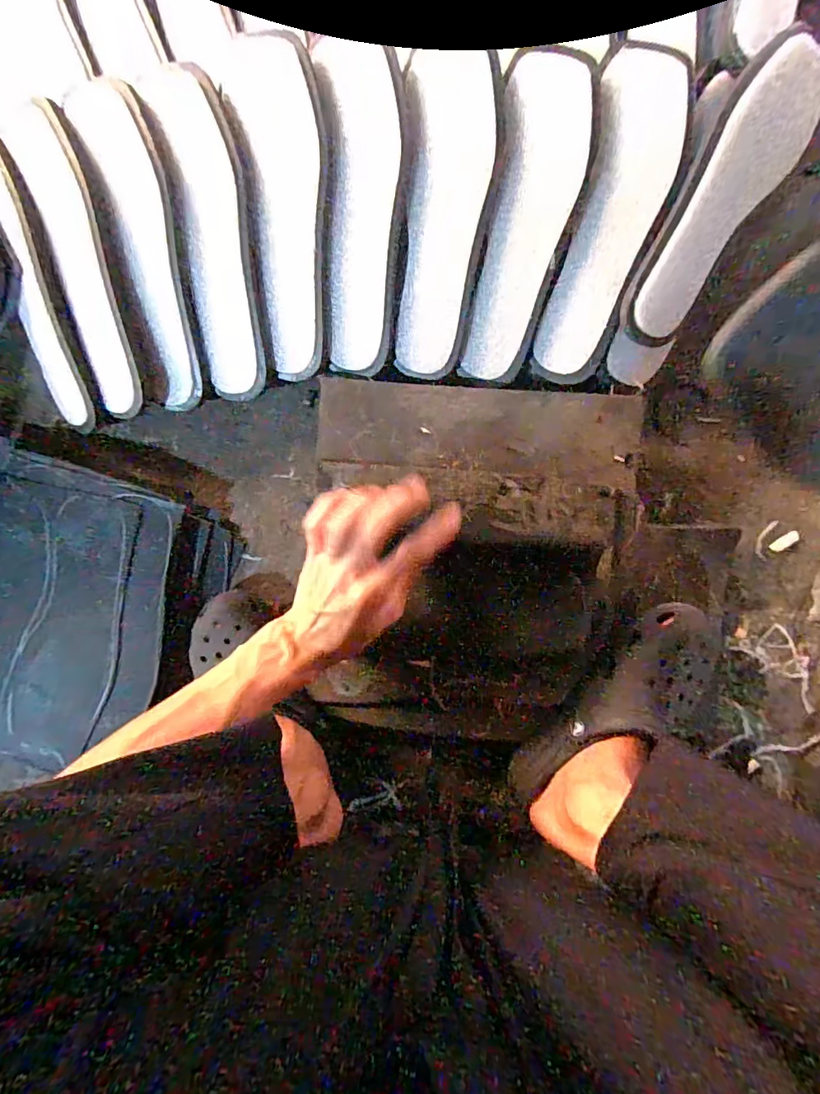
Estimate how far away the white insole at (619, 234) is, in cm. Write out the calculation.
Endpoints: (656, 47), (571, 385)
Physical span: about 29.7 cm
Span in pixels = sqrt((656 - 571)^2 + (385 - 47)^2) = 349 px
Focal length: about 500 px
Depth = focal length * physical span / span in pixels = 500 * 29.7 / 349 = 42.6 cm
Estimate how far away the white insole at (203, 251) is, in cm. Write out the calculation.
Endpoints: (169, 64), (256, 394)
Physical span: about 30.3 cm
Span in pixels = sqrt((256 - 169)^2 + (394 - 64)^2) = 341 px
Depth = focal length * physical span / span in pixels = 500 * 30.3 / 341 = 44.4 cm
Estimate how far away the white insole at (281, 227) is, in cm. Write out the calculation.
Endpoints: (253, 33), (317, 369)
Physical span: about 30.0 cm
Span in pixels = sqrt((317 - 253)^2 + (369 - 33)^2) = 342 px
Depth = focal length * physical span / span in pixels = 500 * 30.0 / 342 = 43.9 cm
